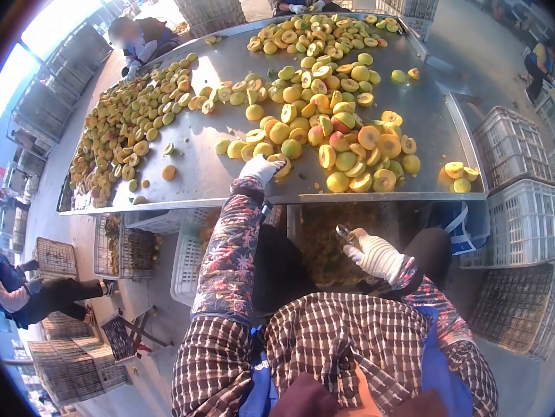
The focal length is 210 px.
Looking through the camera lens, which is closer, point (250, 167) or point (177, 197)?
point (250, 167)

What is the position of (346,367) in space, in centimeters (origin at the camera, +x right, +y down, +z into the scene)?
(8.0, 19.3, 19.6)

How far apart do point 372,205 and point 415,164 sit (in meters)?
0.348

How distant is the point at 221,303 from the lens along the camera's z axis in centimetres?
26.5

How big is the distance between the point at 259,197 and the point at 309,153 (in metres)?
0.239

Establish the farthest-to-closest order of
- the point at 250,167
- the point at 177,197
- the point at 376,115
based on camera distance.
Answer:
the point at 177,197
the point at 376,115
the point at 250,167

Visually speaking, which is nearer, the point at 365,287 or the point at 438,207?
the point at 365,287

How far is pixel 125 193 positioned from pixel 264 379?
87.4 centimetres

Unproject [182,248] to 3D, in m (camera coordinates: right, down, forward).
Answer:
(-0.384, 0.156, 0.787)

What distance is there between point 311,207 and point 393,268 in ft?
1.875

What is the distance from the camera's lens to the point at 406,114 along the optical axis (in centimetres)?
56.9

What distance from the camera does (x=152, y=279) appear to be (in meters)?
1.044

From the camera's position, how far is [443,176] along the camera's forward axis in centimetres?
49.7

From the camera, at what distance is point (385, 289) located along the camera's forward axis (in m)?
0.450

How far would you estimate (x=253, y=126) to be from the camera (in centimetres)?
68.5

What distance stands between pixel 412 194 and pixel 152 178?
884mm

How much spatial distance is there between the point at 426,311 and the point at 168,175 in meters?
0.831

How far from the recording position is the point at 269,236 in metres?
0.602

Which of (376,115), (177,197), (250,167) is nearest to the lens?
(250,167)

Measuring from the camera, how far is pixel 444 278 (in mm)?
373

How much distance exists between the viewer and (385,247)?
37.5 centimetres

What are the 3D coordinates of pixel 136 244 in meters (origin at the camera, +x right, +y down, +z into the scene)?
(-0.792, 0.188, 0.983)

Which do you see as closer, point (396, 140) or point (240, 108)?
point (396, 140)
